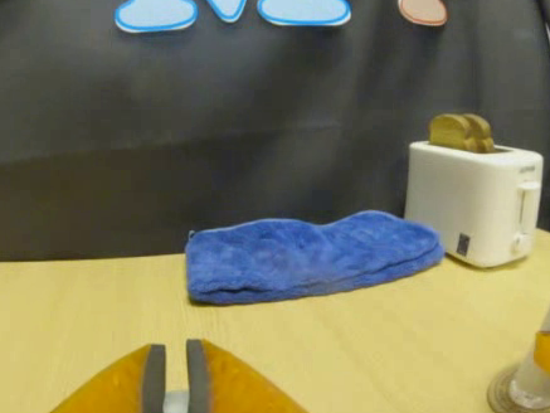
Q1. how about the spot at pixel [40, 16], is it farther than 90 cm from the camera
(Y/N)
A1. N

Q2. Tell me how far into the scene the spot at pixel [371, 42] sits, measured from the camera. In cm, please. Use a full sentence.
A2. The camera's distance to the spot at pixel [371, 42] comes out to 61.9 cm.

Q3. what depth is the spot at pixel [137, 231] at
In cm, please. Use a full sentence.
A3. From the viewpoint of this photo, the spot at pixel [137, 231] is 58.1 cm away.

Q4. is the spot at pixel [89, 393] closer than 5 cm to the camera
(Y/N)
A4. N

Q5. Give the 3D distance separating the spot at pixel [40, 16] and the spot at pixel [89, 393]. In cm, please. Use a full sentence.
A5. The spot at pixel [40, 16] and the spot at pixel [89, 393] are 58.2 cm apart.

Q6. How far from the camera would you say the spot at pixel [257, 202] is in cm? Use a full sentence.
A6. The spot at pixel [257, 202] lies at roughly 62.8 cm from the camera.

